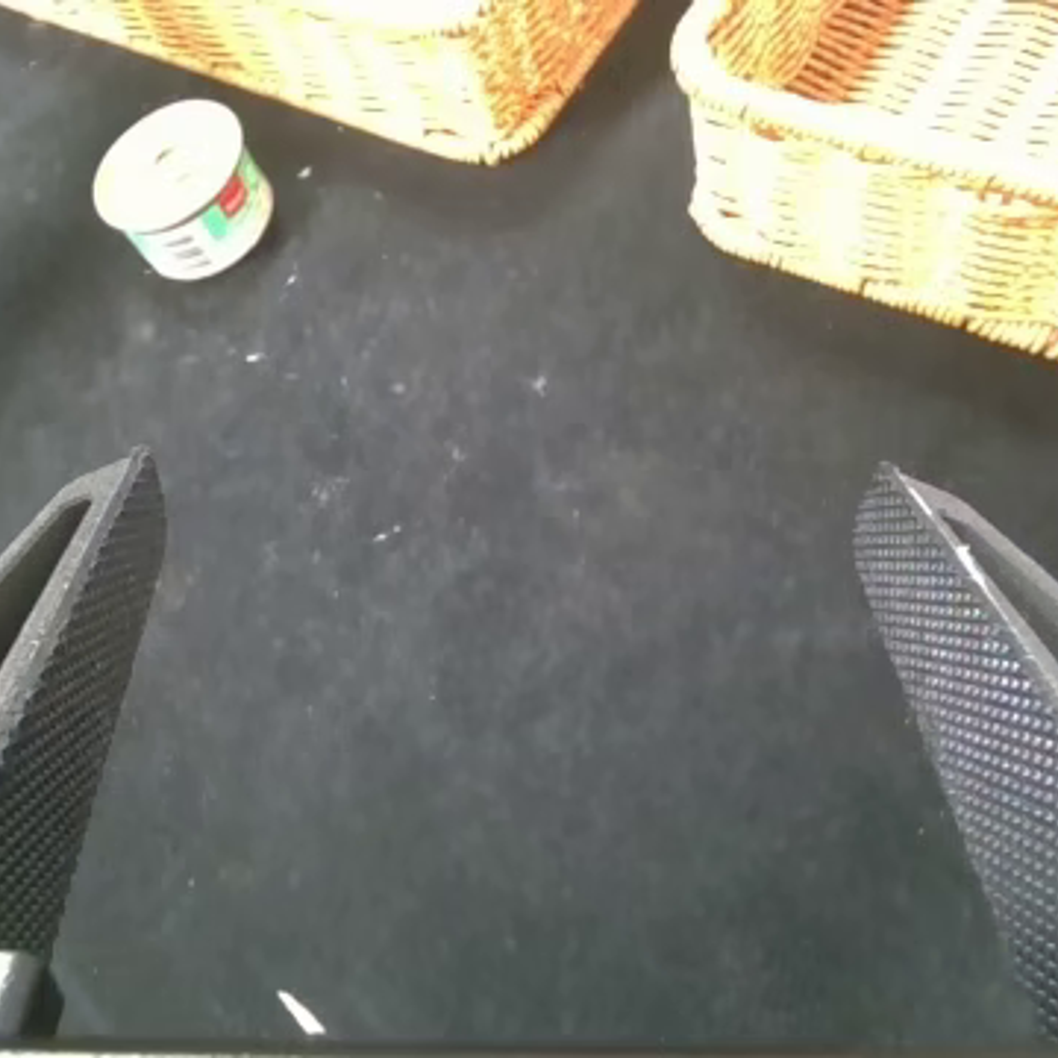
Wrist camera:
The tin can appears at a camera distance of 37.8 centimetres.
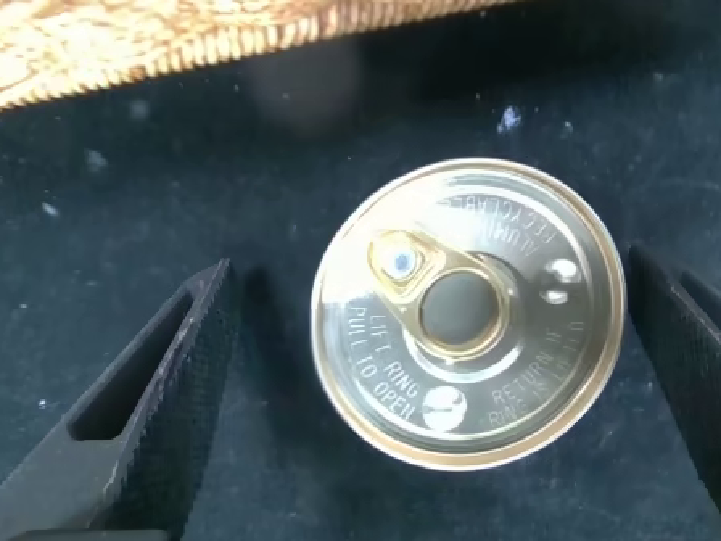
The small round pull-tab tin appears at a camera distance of 10.0 centimetres.
